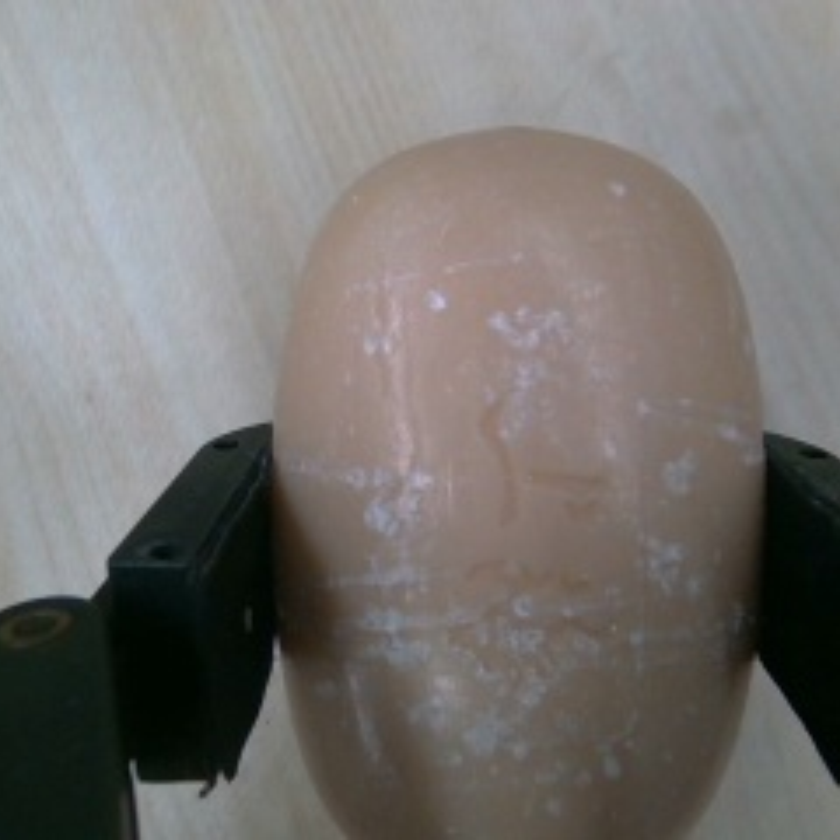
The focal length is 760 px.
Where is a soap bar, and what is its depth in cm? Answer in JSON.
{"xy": [519, 435], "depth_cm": 7.1}
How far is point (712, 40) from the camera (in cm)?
13.0
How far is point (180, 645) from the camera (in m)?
0.066
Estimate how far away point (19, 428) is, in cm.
12.7
